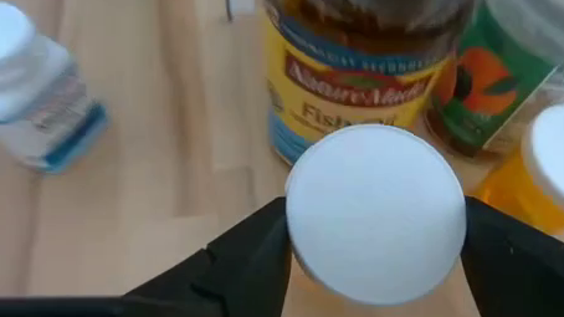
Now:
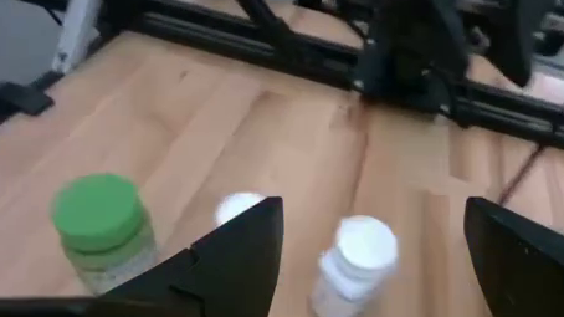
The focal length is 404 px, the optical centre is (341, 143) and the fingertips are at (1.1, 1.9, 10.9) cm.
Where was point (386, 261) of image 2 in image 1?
[16, 49]
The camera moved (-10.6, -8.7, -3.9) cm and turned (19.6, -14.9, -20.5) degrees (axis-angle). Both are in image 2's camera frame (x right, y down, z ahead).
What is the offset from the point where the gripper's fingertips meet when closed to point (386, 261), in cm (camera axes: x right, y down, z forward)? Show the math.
Match in image 1: (16, 49)
Lens distortion: small
Corrected for the turn = (16, 49) rotated by (-19.6, 14.9, 20.5) degrees = (192, 119)
Shift in x = 192 − 386 = -194 px
Pixels from centre = 192 − 341 = -149 px
Depth = (focal length × move right − pixels from centre × move ahead) / shift = (404 × (-10.6) − (-149) × (-3.9)) / (-194) = (-4282.4 − 581.1) / (-194) = -4863.5 / (-194) = 25.1 cm
Right of the camera = (x − centre x) × depth / focal length = (386 − 341) × 25.1 / 404 = 2.8 cm
Down from the camera = (y − centre y) × depth / focal length = (261 − 143) × 25.1 / 404 = 7.3 cm
Offset = (right, down, depth) − fingertips = (2.8, 7.3, 25.1) − (1.1, 1.9, 10.9) = (1.7, 5.4, 14.2) cm
Between the fingers? no
